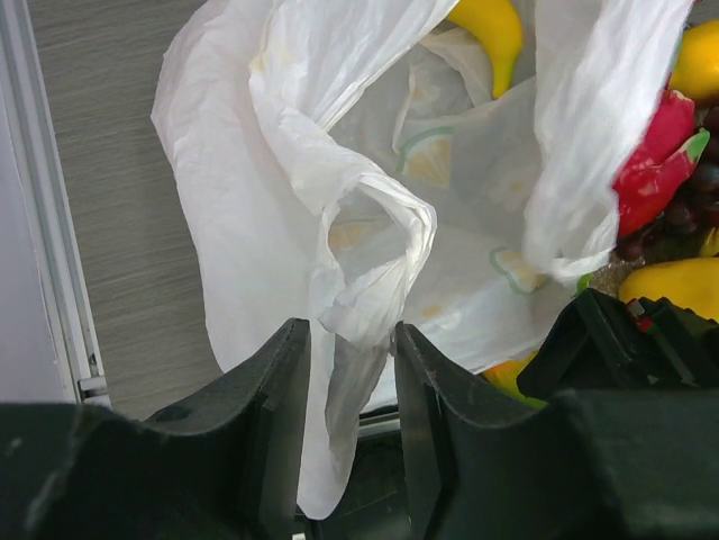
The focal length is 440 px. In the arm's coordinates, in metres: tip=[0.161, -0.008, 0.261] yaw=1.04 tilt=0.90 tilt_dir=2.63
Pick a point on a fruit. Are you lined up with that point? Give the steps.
Fruit: at (492, 21)
Where the gripper would land if it went straight down: (357, 299)
Error right in the picture ≈ 0.110 m
Error up in the picture ≈ 0.227 m
Picture right, in the arm's axes = (cos(yaw), sin(yaw)) = (cos(1.04), sin(1.04)) = (0.506, 0.862)
Picture up, in the arm's axes = (-sin(yaw), cos(yaw)) = (-0.862, 0.506)
Move = error right * picture right + error up * picture up = 0.110 * (0.506, 0.862) + 0.227 * (-0.862, 0.506) = (-0.140, 0.210) m
Goal = tip + move = (0.161, -0.008) + (-0.140, 0.210) = (0.021, 0.202) m
Length of the move = sqrt((-0.140)^2 + 0.210^2) = 0.252 m
Lined up (within 0.02 m)? 0.252 >= 0.02, so no
